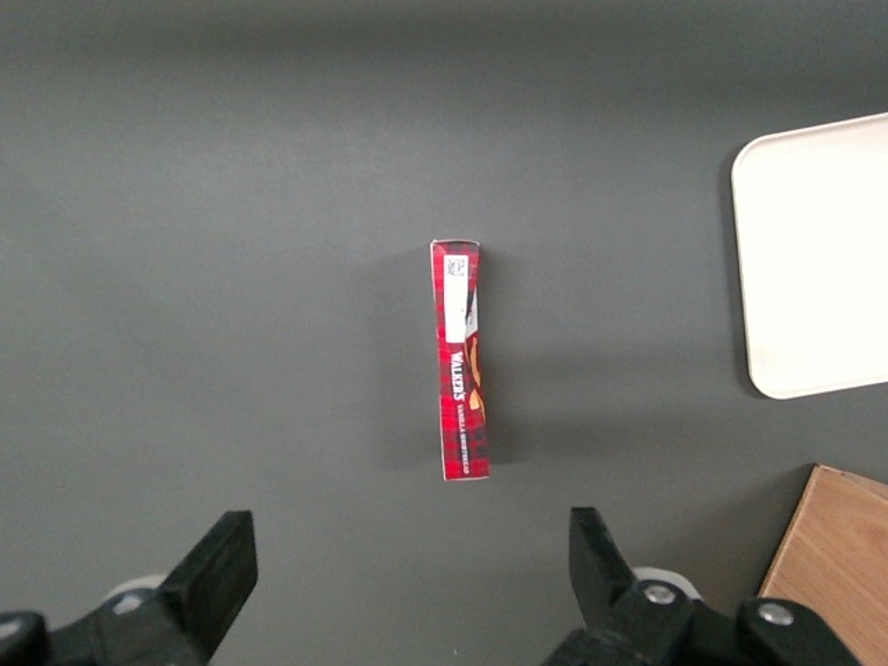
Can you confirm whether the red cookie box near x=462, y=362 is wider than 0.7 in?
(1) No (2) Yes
2
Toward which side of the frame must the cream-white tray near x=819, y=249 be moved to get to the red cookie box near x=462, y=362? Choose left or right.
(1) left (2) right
1
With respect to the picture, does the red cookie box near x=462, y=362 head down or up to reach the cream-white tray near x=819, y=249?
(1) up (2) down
1
